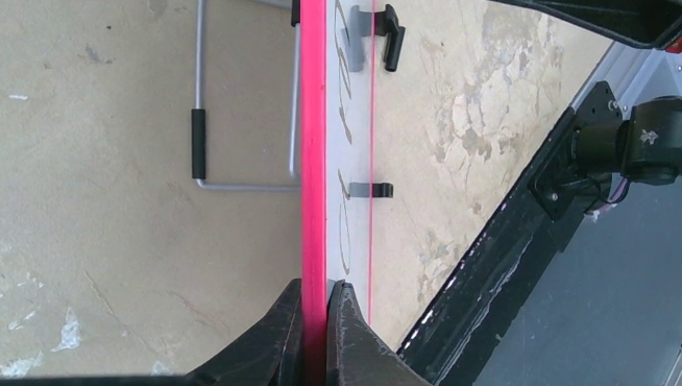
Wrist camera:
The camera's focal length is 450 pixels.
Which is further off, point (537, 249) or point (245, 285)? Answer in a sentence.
I think point (537, 249).
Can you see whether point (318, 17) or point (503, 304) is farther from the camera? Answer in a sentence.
Point (503, 304) sits farther back.
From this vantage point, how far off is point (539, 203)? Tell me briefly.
0.552 metres from the camera.
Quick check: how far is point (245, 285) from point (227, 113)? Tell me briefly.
Looks like 0.139 metres.
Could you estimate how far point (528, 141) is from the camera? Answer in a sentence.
It's roughly 0.543 metres from the lens.
